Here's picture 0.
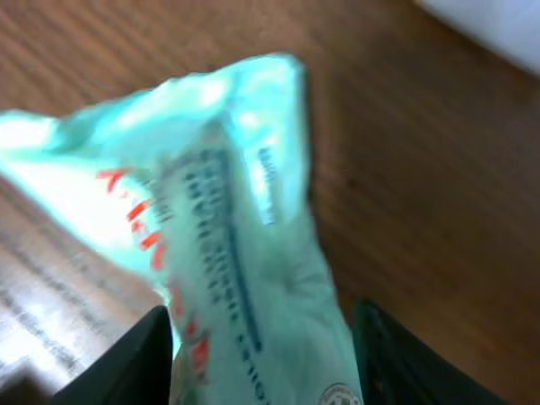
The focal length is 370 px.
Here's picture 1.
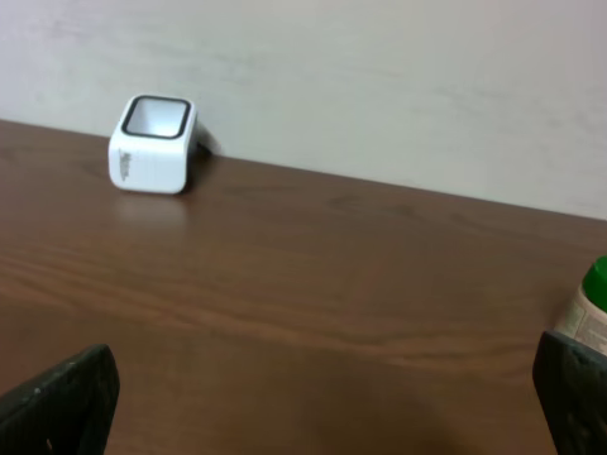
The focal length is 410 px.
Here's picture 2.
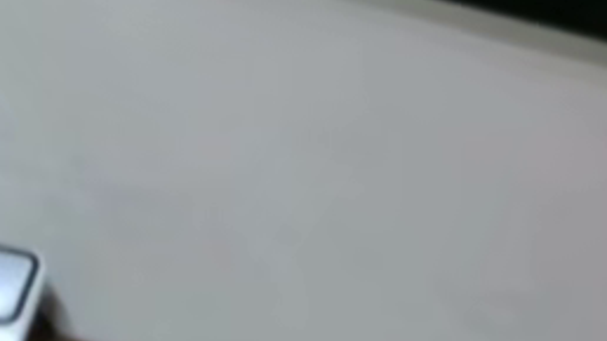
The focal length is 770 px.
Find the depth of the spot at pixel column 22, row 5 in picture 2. 62.6 cm
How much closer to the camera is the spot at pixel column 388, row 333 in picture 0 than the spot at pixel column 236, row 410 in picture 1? 19.2 cm
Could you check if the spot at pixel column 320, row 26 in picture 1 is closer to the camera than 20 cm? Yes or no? no
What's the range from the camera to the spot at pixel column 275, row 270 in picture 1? 40.1 cm
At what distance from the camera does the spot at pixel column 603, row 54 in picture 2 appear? 62.3 cm
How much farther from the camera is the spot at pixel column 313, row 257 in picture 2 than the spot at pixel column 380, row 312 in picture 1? 30.7 cm
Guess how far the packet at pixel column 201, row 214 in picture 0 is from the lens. 9.3 cm
